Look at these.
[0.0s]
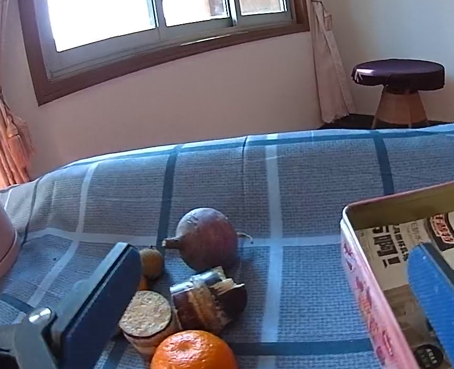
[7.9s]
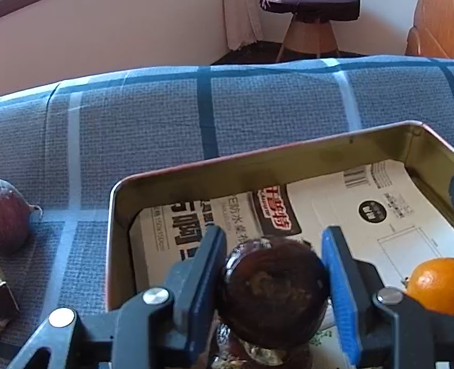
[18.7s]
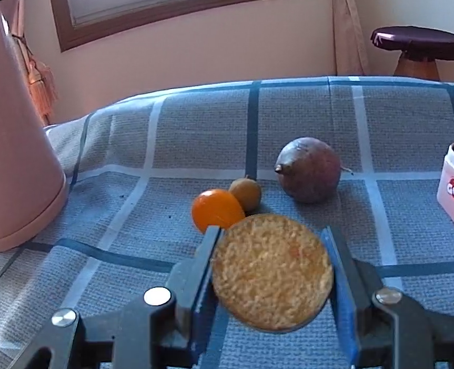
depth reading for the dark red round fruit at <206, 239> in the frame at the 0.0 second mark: 0.23 m.
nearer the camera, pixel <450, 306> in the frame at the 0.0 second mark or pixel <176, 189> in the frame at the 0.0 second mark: Pixel <450, 306> in the frame at the 0.0 second mark.
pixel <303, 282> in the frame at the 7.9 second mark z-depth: 0.10 m.
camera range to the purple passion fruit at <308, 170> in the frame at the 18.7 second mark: 0.23 m.
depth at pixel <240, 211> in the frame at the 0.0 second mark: 0.29 m.
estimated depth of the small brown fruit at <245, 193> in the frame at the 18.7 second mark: 0.25 m.
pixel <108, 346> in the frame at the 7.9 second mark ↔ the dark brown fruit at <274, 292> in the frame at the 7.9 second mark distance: 0.05 m.
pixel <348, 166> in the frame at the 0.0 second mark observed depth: 0.28 m.
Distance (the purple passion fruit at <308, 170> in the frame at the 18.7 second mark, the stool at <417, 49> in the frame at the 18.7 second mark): 1.81 m.
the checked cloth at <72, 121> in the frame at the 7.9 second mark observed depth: 0.23 m.
